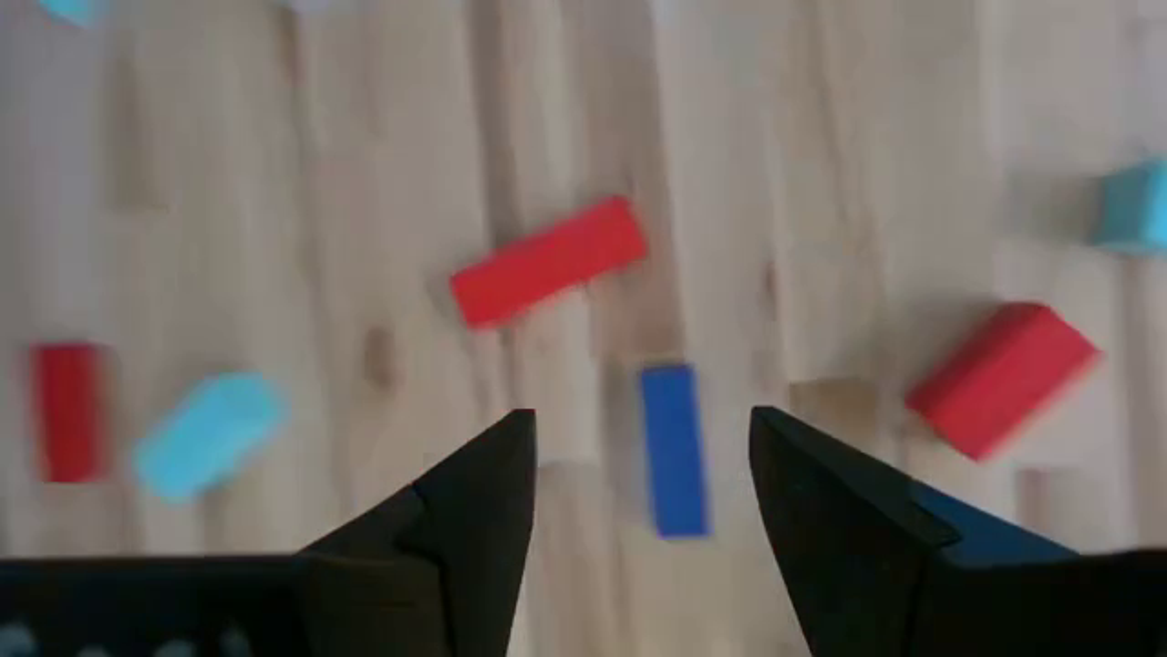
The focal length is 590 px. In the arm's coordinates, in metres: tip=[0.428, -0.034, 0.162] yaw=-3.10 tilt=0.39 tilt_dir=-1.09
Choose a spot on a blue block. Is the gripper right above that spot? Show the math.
Blue block: at (666, 382)
Spot straight below the gripper: (680, 370)
Offset right in the image: about -0.005 m
Offset up in the image: about -0.006 m
Image right, in the arm's axes = (cos(yaw), sin(yaw)) = (cos(-3.10), sin(-3.10)) = (-0.999, -0.042)
Image up, in the arm's axes = (-sin(yaw), cos(yaw)) = (0.042, -0.999)
Move = offset right * image right + offset up * image up = -0.005 * (-0.999, -0.042) + (-0.006) * (0.042, -0.999) = (0.005, 0.006) m
Target = tip + move = (0.428, -0.034) + (0.005, 0.006) = (0.433, -0.028) m
Length of the move = sqrt(0.005^2 + 0.006^2) = 0.008 m
Lined up (within 0.02 m)? 0.008 < 0.02, so yes
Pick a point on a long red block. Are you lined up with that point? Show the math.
Long red block: at (66, 364)
Spot straight below the gripper: (680, 370)
Offset right in the image: about -0.336 m
Offset up in the image: about -0.003 m
Image right, in the arm's axes = (cos(yaw), sin(yaw)) = (cos(-3.10), sin(-3.10)) = (-0.999, -0.042)
Image up, in the arm's axes = (-sin(yaw), cos(yaw)) = (0.042, -0.999)
Move = offset right * image right + offset up * image up = -0.336 * (-0.999, -0.042) + (-0.003) * (0.042, -0.999) = (0.336, 0.017) m
Target = tip + move = (0.428, -0.034) + (0.336, 0.017) = (0.764, -0.017) m
Length of the move = sqrt(0.336^2 + 0.017^2) = 0.336 m
Lined up (within 0.02 m)? 0.336 >= 0.02, so no
